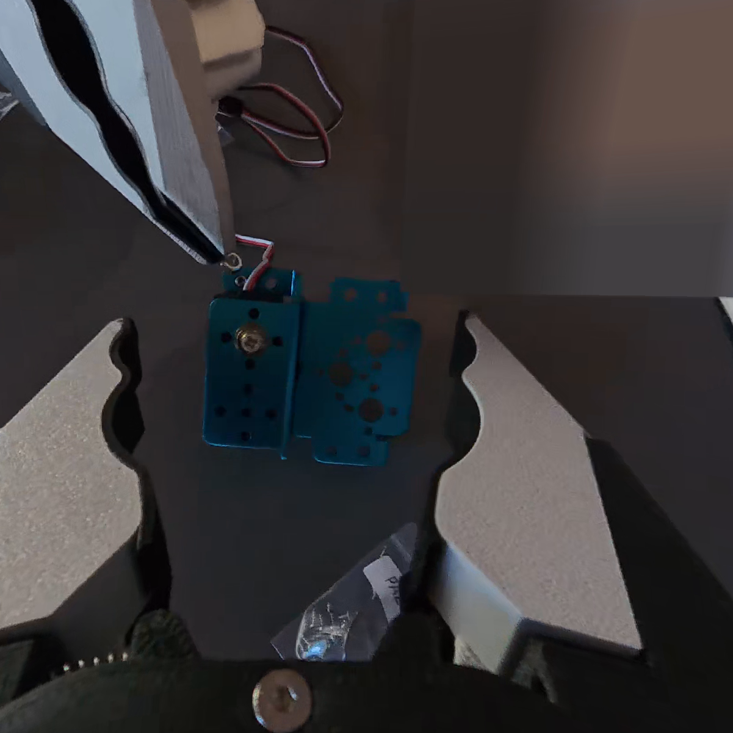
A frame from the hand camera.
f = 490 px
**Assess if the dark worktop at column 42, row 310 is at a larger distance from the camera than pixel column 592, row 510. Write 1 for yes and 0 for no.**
1

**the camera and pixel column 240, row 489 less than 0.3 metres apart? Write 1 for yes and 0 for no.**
1

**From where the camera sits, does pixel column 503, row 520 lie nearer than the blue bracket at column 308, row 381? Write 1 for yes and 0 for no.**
1

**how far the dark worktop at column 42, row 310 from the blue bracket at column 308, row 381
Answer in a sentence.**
Measured in 3D, the distance from the dark worktop at column 42, row 310 to the blue bracket at column 308, row 381 is 0.109 metres.

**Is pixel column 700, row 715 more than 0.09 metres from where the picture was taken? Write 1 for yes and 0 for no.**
0

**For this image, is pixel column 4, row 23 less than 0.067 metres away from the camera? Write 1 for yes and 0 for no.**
0

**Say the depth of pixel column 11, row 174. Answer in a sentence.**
From the lens, pixel column 11, row 174 is about 0.182 metres away.

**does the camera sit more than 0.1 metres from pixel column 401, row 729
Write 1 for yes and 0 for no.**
0

